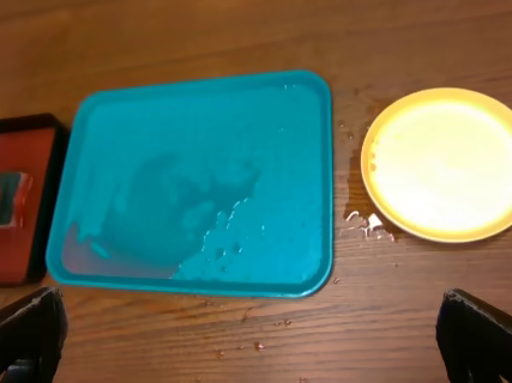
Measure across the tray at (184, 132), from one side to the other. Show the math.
True size: about 30.7 cm
Opposite edges: (189, 81), (189, 292)
Size in the image = 292 - 81 = 211 px
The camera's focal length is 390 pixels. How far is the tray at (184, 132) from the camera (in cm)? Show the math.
Depth = focal length * true size / size in the image = 390 * 30.7 / 211 = 56.7 cm
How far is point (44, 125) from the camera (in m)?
0.649
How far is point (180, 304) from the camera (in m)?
0.499
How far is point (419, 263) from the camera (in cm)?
43.3
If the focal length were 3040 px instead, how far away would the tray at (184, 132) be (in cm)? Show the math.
Depth = focal length * true size / size in the image = 3040 * 30.7 / 211 = 442.3 cm
